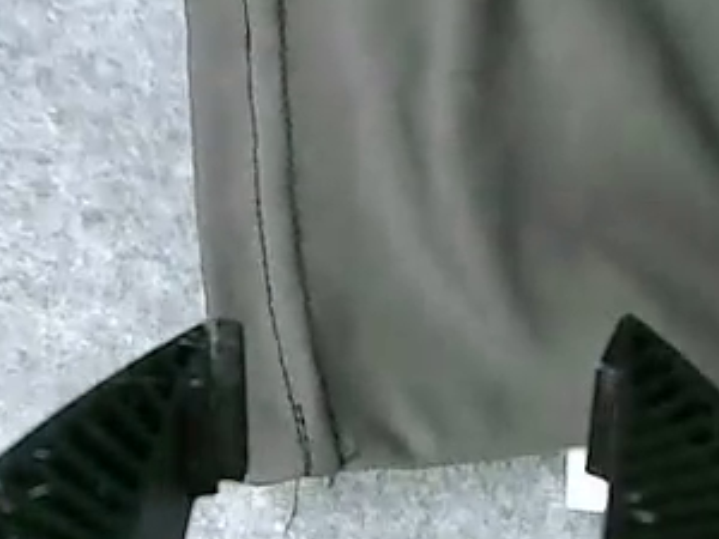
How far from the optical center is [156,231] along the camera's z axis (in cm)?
23.1

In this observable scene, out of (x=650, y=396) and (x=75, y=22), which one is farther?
(x=75, y=22)

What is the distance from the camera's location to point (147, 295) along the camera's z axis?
233 millimetres

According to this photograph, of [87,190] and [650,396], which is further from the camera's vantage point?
[87,190]

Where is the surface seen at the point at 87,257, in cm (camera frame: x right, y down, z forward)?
(-5.9, -0.2, 23.3)

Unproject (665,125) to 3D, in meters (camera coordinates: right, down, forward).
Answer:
(0.057, -0.027, 0.208)

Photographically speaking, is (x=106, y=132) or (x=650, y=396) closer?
(x=650, y=396)

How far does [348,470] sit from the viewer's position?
0.767 ft

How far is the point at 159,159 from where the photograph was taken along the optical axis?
22.7 cm

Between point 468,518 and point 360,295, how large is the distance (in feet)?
0.17

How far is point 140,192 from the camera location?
22.9 centimetres

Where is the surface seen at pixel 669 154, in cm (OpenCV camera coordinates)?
(5.8, -2.2, 20.9)

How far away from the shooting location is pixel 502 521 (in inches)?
9.23

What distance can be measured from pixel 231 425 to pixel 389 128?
10.2 centimetres

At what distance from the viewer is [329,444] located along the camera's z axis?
22.9 cm

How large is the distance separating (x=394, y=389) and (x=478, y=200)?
0.141ft

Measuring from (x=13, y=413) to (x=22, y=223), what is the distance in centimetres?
4.2

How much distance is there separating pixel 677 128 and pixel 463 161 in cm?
4.0

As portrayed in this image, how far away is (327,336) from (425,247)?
28mm

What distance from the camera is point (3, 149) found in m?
0.23

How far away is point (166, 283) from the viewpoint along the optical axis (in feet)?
0.76
